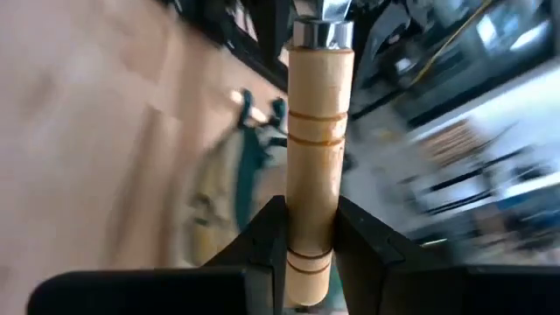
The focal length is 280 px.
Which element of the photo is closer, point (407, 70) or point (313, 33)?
point (313, 33)

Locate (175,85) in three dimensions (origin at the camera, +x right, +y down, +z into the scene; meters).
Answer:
(-0.156, -0.102, 0.401)

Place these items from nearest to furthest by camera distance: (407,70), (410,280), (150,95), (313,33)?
(410,280) → (313,33) → (150,95) → (407,70)

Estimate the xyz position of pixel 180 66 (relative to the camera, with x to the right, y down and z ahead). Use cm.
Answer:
(-15.8, -13.7, 42.6)

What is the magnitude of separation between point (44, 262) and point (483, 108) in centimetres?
468.6

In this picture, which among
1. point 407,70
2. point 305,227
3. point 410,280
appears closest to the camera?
point 410,280

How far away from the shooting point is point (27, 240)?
214mm

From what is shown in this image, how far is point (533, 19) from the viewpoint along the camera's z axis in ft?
10.986

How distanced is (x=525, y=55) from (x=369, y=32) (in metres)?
4.571

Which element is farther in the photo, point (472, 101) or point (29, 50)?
point (472, 101)

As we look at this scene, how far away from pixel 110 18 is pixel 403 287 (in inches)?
17.82

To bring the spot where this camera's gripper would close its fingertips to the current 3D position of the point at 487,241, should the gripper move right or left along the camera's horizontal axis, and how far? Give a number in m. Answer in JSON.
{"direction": "right", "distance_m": 1.956}

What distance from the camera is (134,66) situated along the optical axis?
0.361 m

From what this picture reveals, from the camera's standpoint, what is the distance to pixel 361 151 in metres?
3.204

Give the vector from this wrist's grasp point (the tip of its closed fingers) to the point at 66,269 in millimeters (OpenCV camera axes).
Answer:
(-185, 71, 114)

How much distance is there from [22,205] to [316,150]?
10.24 inches

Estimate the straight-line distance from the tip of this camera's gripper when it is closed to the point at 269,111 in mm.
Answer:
459

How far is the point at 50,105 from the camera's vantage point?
26.8 cm

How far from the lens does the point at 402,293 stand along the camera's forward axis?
0.171 feet

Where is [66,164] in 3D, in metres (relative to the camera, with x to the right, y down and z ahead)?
(-0.200, 0.006, 0.256)

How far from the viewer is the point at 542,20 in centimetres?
332.5

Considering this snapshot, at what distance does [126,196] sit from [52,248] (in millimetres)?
73

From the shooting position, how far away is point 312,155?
83 millimetres

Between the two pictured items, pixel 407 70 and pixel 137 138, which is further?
pixel 407 70

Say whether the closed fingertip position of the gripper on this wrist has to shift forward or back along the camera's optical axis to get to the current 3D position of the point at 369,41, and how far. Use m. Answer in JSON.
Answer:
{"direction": "forward", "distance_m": 0.093}

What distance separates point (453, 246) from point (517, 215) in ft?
2.944

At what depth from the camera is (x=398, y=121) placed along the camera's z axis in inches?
170.09
